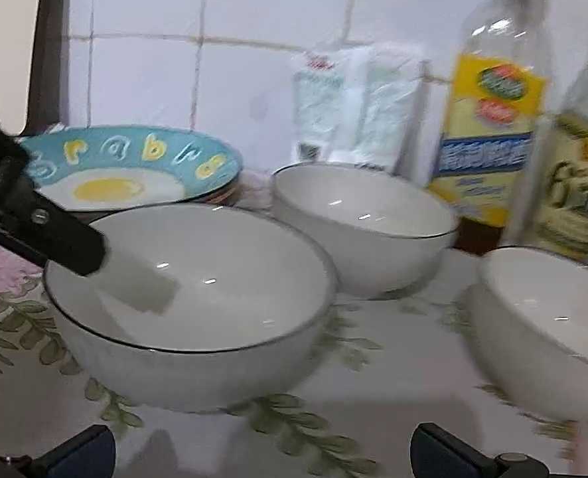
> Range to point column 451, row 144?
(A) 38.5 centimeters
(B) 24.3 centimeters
(A)
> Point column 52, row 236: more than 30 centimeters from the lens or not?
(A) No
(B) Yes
(A)
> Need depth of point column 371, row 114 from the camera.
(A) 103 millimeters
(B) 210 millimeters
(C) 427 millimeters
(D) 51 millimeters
(C)
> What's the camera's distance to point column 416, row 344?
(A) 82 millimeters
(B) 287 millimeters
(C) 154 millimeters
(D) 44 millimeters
(B)
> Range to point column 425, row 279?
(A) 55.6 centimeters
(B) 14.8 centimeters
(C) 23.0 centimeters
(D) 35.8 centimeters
(D)
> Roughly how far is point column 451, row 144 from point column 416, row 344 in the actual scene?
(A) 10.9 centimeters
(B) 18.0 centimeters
(B)
